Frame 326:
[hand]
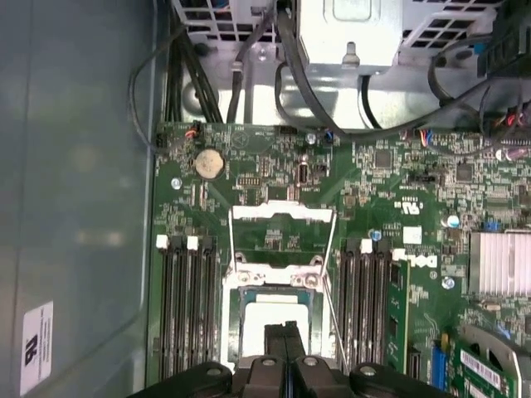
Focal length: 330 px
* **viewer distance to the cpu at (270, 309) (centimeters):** 22.3
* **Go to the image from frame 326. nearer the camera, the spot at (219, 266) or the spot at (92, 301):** spot at (92, 301)
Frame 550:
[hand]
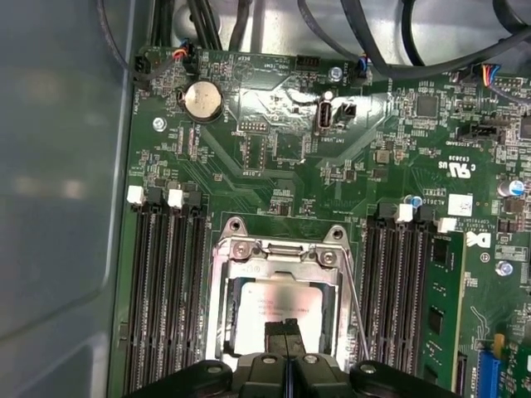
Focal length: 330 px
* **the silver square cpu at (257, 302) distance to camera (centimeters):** 17.1
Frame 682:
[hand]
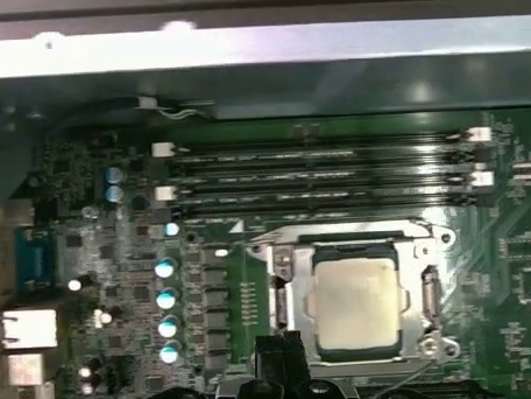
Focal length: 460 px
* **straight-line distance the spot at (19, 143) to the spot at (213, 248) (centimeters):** 9.8
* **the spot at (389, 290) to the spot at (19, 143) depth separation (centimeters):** 5.4
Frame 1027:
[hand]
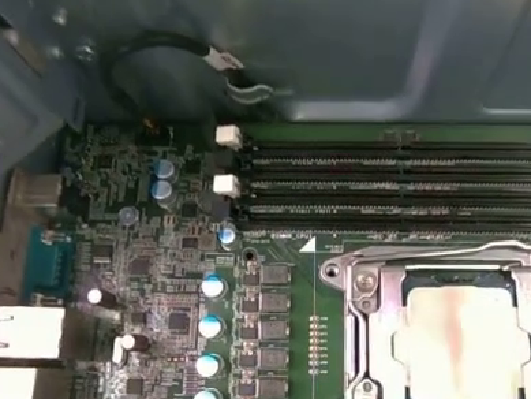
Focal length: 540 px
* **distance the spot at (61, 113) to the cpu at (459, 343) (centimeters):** 15.7
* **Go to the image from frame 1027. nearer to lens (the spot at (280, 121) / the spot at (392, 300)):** spot at (392, 300)
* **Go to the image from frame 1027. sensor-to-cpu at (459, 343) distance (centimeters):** 18.7
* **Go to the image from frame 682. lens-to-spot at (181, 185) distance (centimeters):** 22.2
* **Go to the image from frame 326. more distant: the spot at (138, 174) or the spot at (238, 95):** spot at (238, 95)
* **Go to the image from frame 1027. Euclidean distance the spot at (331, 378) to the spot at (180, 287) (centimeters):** 6.7
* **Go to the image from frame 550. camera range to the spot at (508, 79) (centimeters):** 18.0
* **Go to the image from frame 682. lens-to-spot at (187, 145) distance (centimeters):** 22.5
